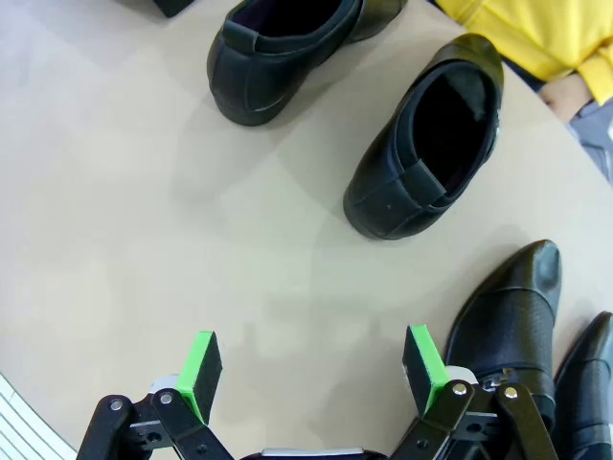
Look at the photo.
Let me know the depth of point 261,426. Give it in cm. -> 24.1 centimetres.
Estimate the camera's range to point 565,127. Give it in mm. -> 342 millimetres.
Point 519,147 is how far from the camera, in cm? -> 32.0 centimetres.
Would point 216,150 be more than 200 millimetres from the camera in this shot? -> Yes.
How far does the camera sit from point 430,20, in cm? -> 32.9 centimetres.
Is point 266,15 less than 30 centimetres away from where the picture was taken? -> Yes.
